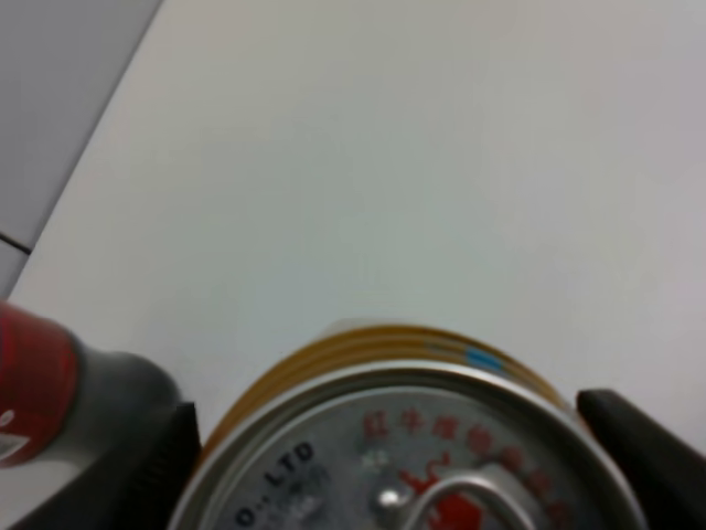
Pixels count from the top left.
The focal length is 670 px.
From this vantage point, how far off is the surface at [274, 278]?
Answer: 36.4 centimetres
Tell me how far into the scene the surface at [484, 244] sits, measured from the camera.
Answer: 35.2 centimetres
What's the distance to the surface at [127, 83] from the camera position?
Answer: 42.8 centimetres
distance camera the surface at [457, 144]
Answer: 37.5 centimetres
For the surface at [72, 378] and the surface at [115, 93], whose distance to the camera is larger?
Answer: the surface at [115, 93]
depth of the surface at [149, 61]
Answer: 43.3 centimetres
Please give distance of the surface at [457, 144] from the surface at [127, 83].
Answer: 21.4 centimetres
